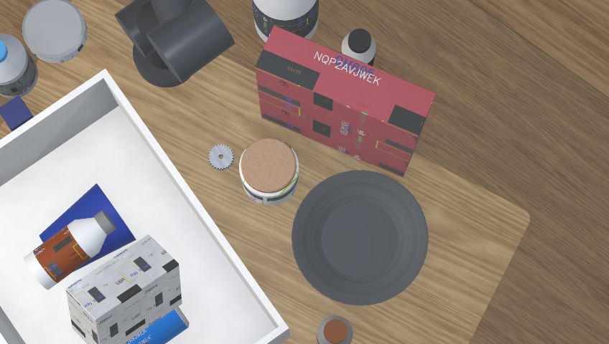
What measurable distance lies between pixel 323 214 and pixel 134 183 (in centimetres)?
25.8

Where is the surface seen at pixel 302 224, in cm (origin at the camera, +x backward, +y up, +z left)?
(-212.3, -7.0, 0.2)

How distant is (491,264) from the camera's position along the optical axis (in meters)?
2.132

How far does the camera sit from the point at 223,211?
2.144 m

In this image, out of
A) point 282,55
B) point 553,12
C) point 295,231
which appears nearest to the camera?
point 282,55

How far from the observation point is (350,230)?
2.136 m

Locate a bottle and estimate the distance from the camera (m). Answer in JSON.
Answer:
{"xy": [69, 249], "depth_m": 2.000}

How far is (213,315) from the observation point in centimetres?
211.8

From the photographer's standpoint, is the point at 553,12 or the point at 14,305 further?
the point at 553,12

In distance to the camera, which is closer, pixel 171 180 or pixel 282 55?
pixel 282 55

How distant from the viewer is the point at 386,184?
6.990 ft

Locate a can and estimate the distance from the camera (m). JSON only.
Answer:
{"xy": [54, 30], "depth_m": 2.150}

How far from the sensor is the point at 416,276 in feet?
6.906

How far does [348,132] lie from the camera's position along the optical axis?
2011mm

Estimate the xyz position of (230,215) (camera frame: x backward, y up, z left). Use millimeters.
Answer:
(-2143, -58, 99)

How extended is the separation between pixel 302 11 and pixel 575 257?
1.641 ft

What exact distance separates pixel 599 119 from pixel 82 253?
2.363 feet

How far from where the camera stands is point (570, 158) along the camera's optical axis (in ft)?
7.074

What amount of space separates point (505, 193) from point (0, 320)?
27.10 inches
